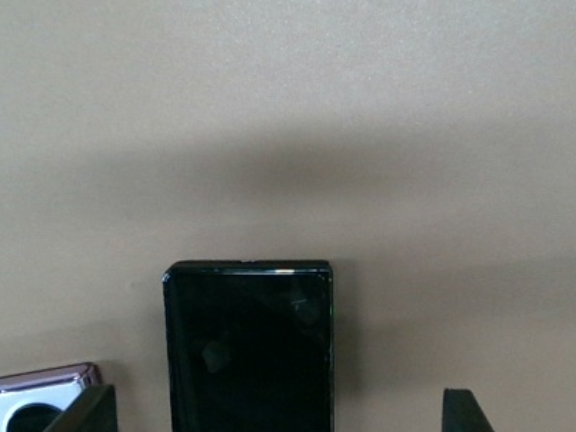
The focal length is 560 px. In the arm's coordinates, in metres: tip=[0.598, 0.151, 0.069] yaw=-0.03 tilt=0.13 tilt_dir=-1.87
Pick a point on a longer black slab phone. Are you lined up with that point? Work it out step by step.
Longer black slab phone: at (249, 324)
Spot straight below the gripper: (296, 307)
Offset right in the image ≈ -0.020 m
Offset up in the image ≈ -0.008 m
Image right, in the arm's axes = (cos(yaw), sin(yaw)) = (cos(-0.03), sin(-0.03)) = (1.000, -0.030)
Image up, in the arm's axes = (-sin(yaw), cos(yaw)) = (0.030, 1.000)
Move = offset right × image right + offset up × image up = -0.020 × (1.000, -0.030) + (-0.008) × (0.030, 1.000) = (-0.020, -0.007) m
New position = tip + move = (0.598, 0.151) + (-0.020, -0.007) = (0.578, 0.144) m
Distance to move = √((-0.020)² + (-0.007)²) = 0.021 m
Lined up (within 0.02 m)? 0.021 ≥ 0.02, so no
